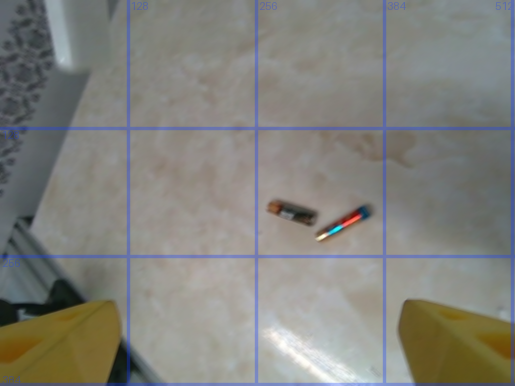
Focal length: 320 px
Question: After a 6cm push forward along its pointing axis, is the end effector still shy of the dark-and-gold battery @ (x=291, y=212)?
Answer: yes

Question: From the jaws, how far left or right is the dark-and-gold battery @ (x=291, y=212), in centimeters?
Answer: right 2.8cm

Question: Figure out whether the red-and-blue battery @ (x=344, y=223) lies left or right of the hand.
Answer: right

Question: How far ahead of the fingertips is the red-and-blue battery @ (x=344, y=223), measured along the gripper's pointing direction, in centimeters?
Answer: 13.3cm

